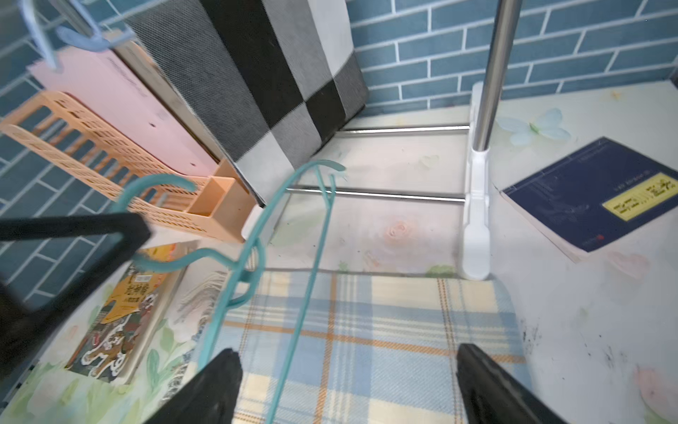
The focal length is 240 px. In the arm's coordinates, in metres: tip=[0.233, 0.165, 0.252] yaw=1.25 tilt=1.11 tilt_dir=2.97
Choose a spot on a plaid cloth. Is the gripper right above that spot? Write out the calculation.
Plaid cloth: at (385, 330)
Where the gripper would land: (399, 388)
Error right in the image ≈ -0.011 m
Error up in the image ≈ 0.058 m
Image right, in the arm's axes = (cos(yaw), sin(yaw)) = (cos(1.25), sin(1.25)) = (0.315, 0.949)
Image up, in the arm's axes = (-sin(yaw), cos(yaw)) = (-0.949, 0.315)
Move = error right · image right + error up · image up = -0.011 · (0.315, 0.949) + 0.058 · (-0.949, 0.315) = (-0.059, 0.008) m
Goal = tip + move = (0.233, 0.165) + (-0.059, 0.008) = (0.174, 0.173) m
Length of the move = √((-0.059)² + 0.008²) = 0.060 m
Lined up (within 0.02 m)? 0.060 ≥ 0.02, so no
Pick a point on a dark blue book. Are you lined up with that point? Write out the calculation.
Dark blue book: at (596, 195)
Where the gripper would land: (399, 388)
Error right in the image ≈ 0.297 m
Error up in the image ≈ 0.209 m
Image right, in the arm's axes = (cos(yaw), sin(yaw)) = (cos(1.25), sin(1.25)) = (0.315, 0.949)
Image up, in the arm's axes = (-sin(yaw), cos(yaw)) = (-0.949, 0.315)
Move = error right · image right + error up · image up = 0.297 · (0.315, 0.949) + 0.209 · (-0.949, 0.315) = (-0.105, 0.348) m
Goal = tip + move = (0.233, 0.165) + (-0.105, 0.348) = (0.128, 0.513) m
Length of the move = √((-0.105)² + 0.348²) = 0.363 m
Lined up (within 0.02 m)? 0.363 ≥ 0.02, so no
